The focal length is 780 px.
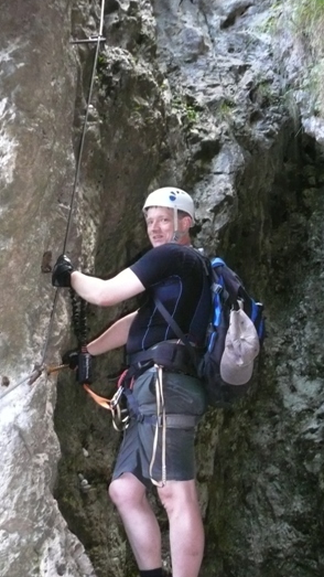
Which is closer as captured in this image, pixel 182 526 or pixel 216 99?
pixel 182 526

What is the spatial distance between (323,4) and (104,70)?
163 centimetres

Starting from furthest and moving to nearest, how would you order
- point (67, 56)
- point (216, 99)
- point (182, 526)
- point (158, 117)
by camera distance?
point (216, 99)
point (158, 117)
point (67, 56)
point (182, 526)

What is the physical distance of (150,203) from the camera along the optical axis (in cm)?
465

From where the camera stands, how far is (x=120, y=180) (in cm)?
577

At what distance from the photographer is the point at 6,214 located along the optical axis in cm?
451

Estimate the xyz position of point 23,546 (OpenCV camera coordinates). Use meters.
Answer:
(-0.70, 1.30, 3.96)

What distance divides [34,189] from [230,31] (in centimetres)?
486

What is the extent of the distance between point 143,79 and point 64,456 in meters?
2.88

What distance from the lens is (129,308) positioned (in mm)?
6135

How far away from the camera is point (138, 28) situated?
6.18 meters

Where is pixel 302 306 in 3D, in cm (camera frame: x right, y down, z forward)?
(151, 19, 837)

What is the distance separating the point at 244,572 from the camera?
7.49 m

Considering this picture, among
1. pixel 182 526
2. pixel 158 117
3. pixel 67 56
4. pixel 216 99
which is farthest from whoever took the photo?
pixel 216 99

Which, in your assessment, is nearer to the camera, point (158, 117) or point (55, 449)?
point (55, 449)

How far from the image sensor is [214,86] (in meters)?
7.90

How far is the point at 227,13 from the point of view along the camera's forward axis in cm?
865

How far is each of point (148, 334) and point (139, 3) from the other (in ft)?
10.4

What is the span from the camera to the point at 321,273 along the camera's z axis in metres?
8.43

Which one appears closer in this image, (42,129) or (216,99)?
(42,129)

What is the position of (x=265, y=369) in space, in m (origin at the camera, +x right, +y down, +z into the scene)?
(1.07, 0.84, 8.12)

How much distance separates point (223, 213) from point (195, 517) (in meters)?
3.72

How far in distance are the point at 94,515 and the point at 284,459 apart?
2876 millimetres
